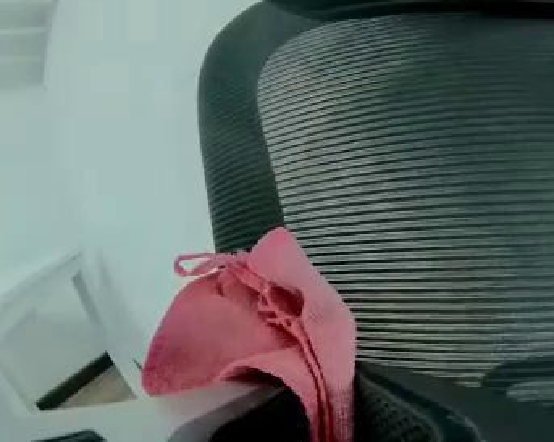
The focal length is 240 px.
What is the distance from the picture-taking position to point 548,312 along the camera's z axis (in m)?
0.070

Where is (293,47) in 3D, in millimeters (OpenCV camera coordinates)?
(6, -128, 163)

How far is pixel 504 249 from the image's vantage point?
0.088m

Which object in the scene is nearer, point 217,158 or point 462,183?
point 462,183

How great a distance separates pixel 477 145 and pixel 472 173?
0.59 inches

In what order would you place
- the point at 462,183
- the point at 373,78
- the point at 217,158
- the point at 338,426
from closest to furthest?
the point at 338,426, the point at 462,183, the point at 373,78, the point at 217,158

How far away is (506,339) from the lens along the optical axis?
0.083m

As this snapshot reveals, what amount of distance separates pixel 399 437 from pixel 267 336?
0.066 metres

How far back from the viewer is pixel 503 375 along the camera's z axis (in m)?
0.082

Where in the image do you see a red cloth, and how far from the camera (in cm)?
(278, 352), 9.1 cm

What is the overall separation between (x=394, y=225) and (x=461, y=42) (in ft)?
0.375

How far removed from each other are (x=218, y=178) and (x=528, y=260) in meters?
0.198

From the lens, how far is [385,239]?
12.7 centimetres

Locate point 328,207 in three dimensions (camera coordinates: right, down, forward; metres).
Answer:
(0.031, -0.009, 0.148)

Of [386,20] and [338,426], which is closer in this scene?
[338,426]

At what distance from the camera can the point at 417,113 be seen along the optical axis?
0.114 meters

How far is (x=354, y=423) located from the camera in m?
0.077

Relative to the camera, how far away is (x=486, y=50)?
88 mm
